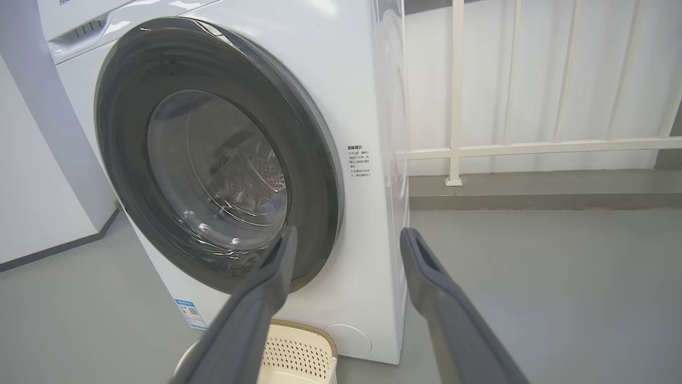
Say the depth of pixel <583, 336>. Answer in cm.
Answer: 52.8
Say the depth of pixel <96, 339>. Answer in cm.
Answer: 73.2
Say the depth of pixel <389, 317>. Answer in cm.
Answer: 46.4
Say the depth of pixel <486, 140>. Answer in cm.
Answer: 104.9
